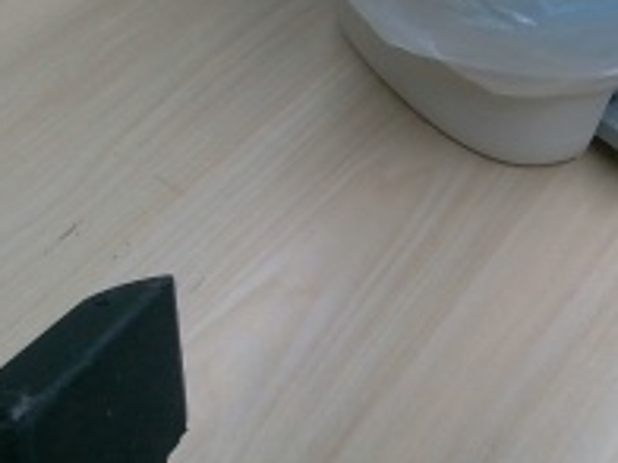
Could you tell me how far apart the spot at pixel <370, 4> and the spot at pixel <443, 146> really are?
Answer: Approx. 9.2 centimetres.
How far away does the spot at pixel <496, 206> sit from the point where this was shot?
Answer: Approx. 30.0 centimetres.
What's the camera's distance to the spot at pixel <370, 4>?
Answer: Approx. 25.1 centimetres.
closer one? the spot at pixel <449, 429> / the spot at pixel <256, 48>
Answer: The spot at pixel <449, 429>.
